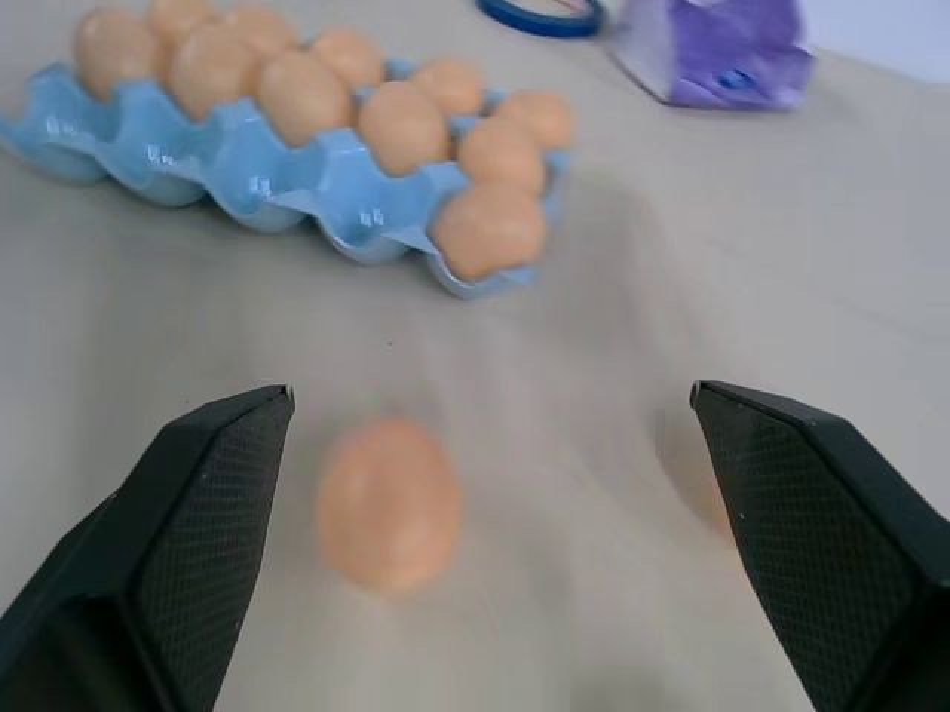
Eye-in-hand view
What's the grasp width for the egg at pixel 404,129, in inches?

1.4 in

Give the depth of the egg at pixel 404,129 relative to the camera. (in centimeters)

24.8 cm

